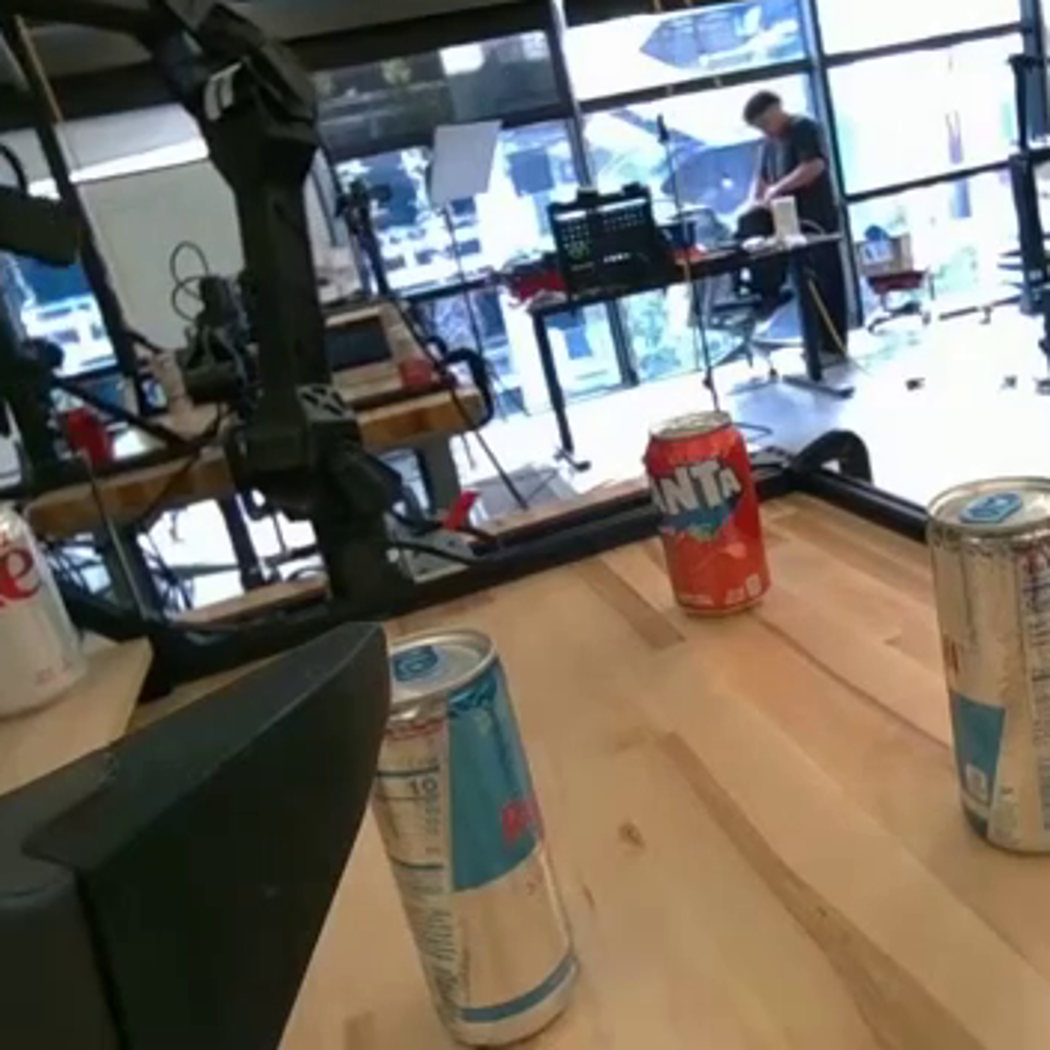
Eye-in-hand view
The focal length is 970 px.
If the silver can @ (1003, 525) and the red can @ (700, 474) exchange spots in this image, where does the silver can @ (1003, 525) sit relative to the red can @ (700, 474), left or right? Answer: left
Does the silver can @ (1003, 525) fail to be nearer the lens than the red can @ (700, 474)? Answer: no
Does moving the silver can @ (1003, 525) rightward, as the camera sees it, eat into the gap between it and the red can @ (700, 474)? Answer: no
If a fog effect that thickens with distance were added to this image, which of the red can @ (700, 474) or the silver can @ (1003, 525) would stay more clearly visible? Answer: the silver can
